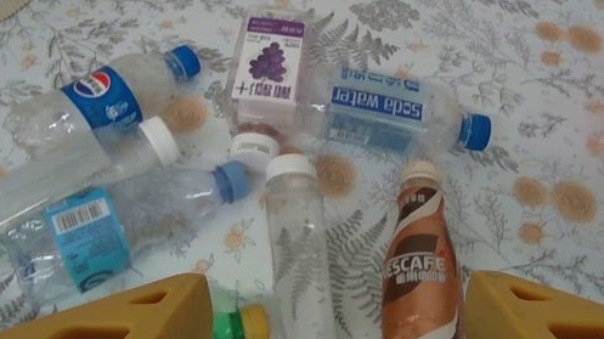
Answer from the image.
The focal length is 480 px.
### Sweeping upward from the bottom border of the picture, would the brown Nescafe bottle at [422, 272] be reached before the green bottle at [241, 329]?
no

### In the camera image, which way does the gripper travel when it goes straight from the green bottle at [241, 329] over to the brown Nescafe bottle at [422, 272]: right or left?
right

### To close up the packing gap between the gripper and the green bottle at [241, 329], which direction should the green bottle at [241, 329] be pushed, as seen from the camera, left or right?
right

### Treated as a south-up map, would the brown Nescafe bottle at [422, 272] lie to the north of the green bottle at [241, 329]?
no

